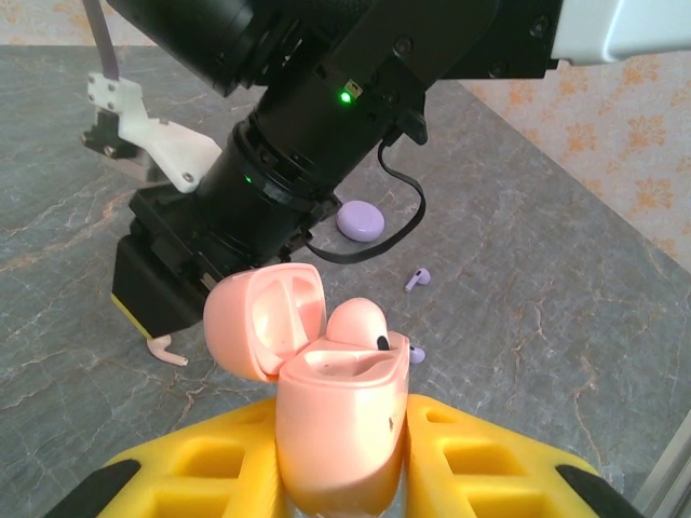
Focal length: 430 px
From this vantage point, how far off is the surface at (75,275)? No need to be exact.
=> 0.32 m
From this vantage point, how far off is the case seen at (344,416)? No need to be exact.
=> 0.06 m
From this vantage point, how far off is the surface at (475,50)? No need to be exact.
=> 0.15 m
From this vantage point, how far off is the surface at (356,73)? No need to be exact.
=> 0.15 m
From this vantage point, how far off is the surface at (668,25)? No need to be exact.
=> 0.13 m
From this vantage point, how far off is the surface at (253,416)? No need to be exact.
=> 0.08 m
